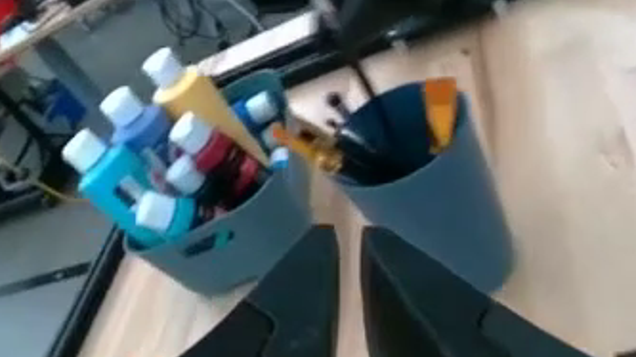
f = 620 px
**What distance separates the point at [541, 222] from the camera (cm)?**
40.8 cm

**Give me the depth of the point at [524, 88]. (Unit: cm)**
51.0 cm

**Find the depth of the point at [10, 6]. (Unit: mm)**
2525 mm

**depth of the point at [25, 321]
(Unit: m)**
2.368 m

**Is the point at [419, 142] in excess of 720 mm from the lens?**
no

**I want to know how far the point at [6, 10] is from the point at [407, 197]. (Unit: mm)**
2675 mm

